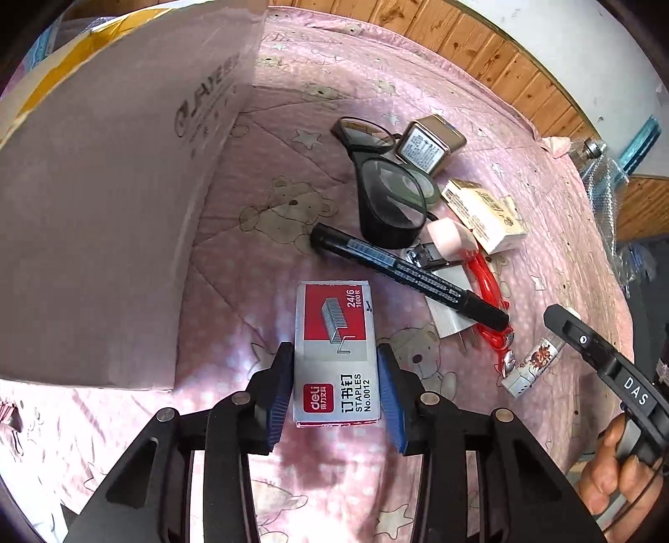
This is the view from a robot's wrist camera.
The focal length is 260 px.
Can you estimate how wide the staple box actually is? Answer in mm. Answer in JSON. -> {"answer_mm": 38}
